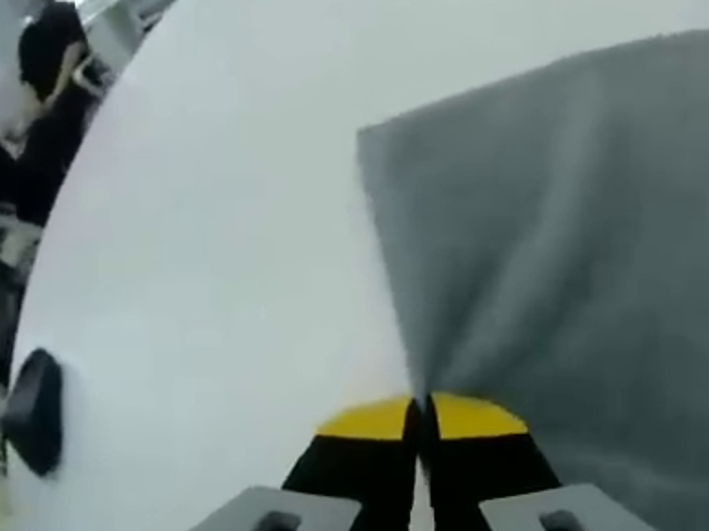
true distance the surface at (286, 136) to the surface at (288, 99): 4.7 cm.
camera-nearest of the surface at (185, 471) and the surface at (96, 308): The surface at (185, 471).
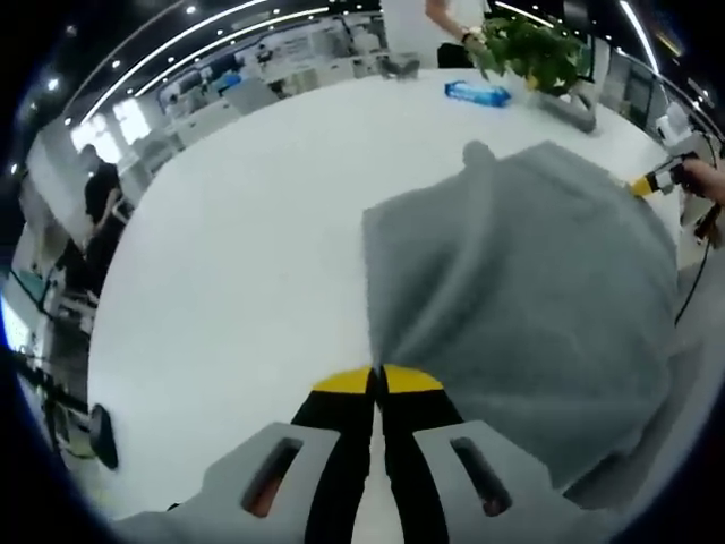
true distance the surface at (206, 214) to the surface at (572, 243): 46.2 cm.
camera-nearest of the surface at (572, 243) and the surface at (293, 156): The surface at (572, 243).
